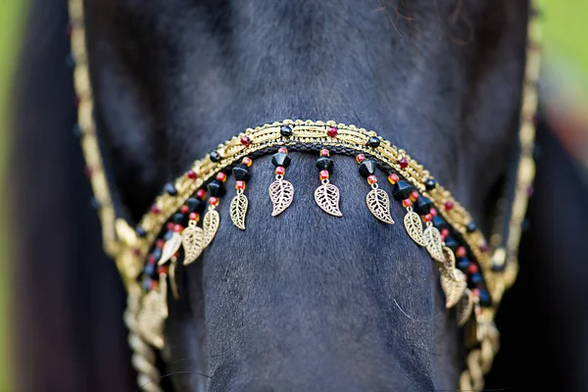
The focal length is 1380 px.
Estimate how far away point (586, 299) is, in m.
0.844
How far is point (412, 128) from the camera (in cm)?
66.2
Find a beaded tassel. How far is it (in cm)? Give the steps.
Location: (240, 196)
Edge pixels: (237, 226), (245, 157)
Apparent size = √((245 − 237)² + (226 − 157)²) = 69 px
Real size ≈ 3.1 cm
Distance = focal length × real size ÷ apparent size = 1380 × 3.1 ÷ 69 = 62.0 cm
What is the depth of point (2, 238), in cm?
83.4
